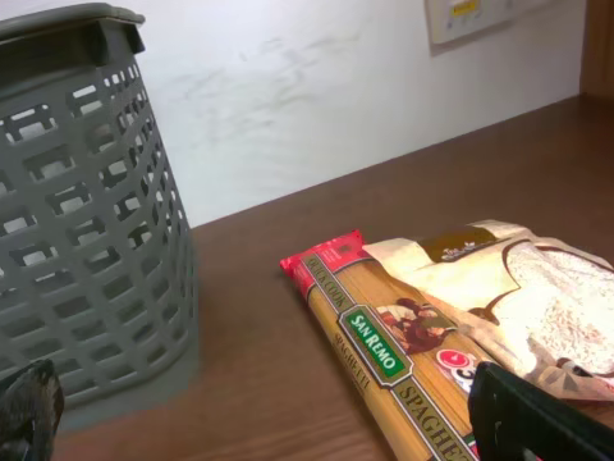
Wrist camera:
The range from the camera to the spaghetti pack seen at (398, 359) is 274 millimeters.
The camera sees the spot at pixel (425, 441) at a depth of 229 millimeters.
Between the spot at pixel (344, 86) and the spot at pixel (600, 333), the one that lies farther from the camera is the spot at pixel (344, 86).
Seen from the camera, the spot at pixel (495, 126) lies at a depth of 658 millimeters.
